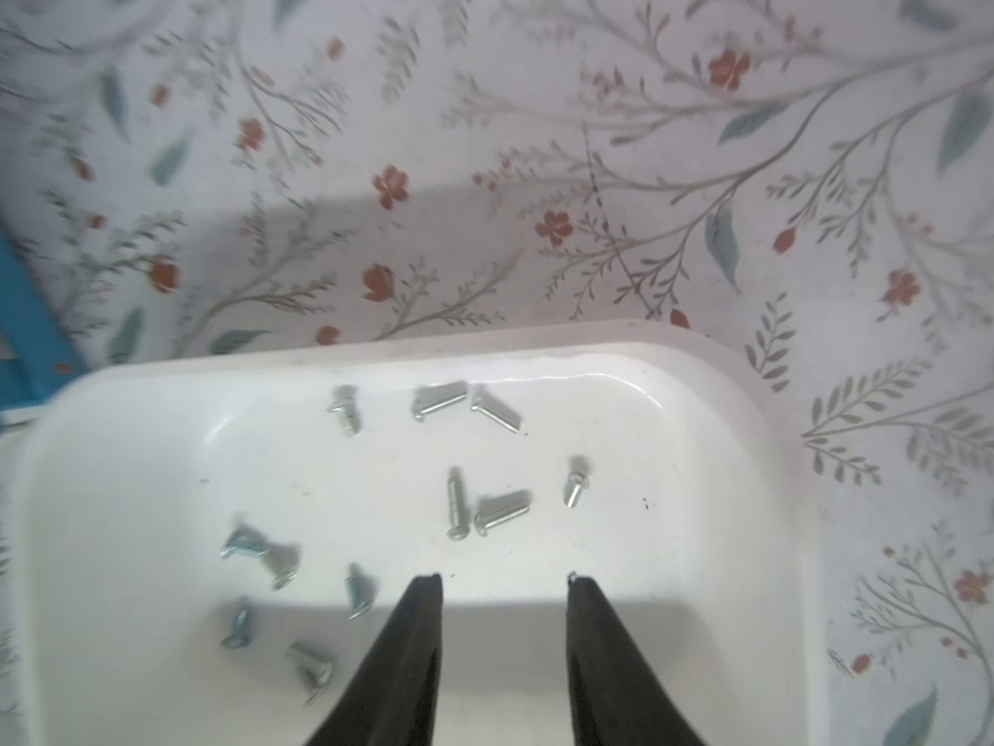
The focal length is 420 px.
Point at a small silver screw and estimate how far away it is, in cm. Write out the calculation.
Position in the image: (360, 604)
Edges: (353, 564), (360, 614)
Size in the image = √((360 - 353)² + (614 - 564)²) = 50 px
Real size ≈ 2.2 cm
Depth = focal length × real size / size in the image = 420 × 2.2 / 50 = 18.5 cm
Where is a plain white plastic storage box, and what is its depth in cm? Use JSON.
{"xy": [165, 452], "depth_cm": 17.7}
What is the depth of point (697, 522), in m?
0.171
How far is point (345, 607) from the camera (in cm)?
19.2
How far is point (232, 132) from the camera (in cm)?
19.3
